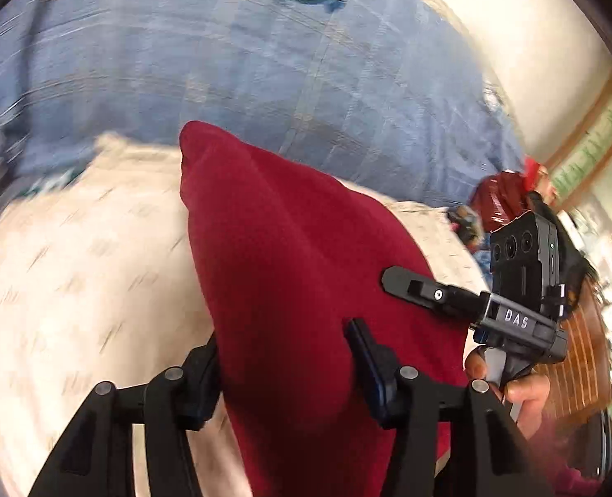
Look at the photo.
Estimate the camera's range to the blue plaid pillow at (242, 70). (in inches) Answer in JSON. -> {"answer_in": 9.6}
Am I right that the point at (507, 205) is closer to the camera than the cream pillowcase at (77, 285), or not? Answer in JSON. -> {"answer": false}
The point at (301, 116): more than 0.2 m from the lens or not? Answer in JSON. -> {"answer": true}
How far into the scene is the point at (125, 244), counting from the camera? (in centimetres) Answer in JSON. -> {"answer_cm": 17.2}
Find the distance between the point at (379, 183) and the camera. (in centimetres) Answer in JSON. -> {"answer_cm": 45.5}
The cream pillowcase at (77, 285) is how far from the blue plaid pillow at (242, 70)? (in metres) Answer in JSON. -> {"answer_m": 0.282}
